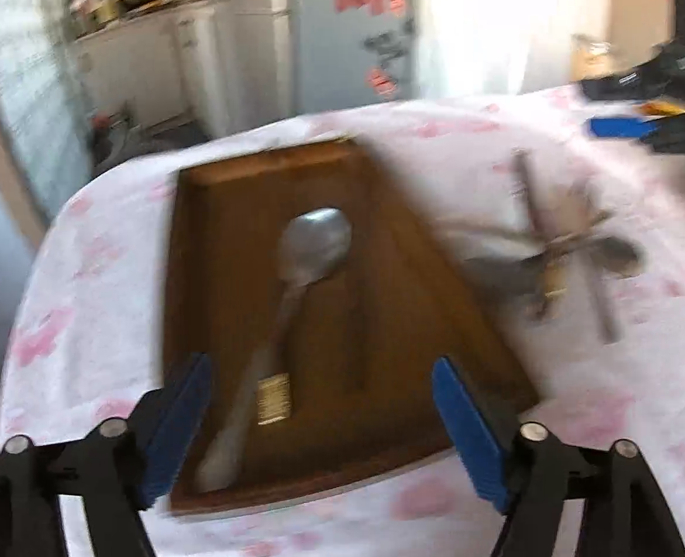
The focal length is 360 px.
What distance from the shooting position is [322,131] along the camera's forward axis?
38.1 centimetres

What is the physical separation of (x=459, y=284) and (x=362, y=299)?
58 mm

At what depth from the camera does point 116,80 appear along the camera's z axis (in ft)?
4.712

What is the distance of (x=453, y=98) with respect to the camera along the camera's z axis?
484mm

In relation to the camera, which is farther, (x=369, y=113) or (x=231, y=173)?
(x=369, y=113)

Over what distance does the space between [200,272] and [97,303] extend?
0.087 metres

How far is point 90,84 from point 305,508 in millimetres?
2121

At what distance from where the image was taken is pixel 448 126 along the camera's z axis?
41.1 centimetres

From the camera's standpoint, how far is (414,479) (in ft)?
0.492

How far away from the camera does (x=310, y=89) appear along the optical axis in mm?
831

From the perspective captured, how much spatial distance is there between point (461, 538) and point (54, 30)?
190.7cm

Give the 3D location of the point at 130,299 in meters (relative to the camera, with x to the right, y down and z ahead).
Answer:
(-0.150, 0.017, 0.224)

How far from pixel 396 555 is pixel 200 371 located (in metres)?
0.120

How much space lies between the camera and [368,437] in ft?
0.522

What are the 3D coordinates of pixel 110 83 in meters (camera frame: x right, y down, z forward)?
(-1.240, -1.046, 1.425)

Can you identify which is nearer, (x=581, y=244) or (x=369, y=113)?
(x=581, y=244)

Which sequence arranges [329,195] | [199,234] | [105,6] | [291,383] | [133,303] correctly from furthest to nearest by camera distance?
1. [105,6]
2. [329,195]
3. [199,234]
4. [133,303]
5. [291,383]

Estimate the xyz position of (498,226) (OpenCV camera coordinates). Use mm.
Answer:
(129, -42, 276)

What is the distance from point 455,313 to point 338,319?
0.224 feet

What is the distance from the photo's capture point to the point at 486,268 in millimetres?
243

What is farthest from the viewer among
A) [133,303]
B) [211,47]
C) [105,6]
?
[105,6]

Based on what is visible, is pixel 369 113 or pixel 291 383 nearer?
pixel 291 383

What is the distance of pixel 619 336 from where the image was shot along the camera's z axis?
19.7cm
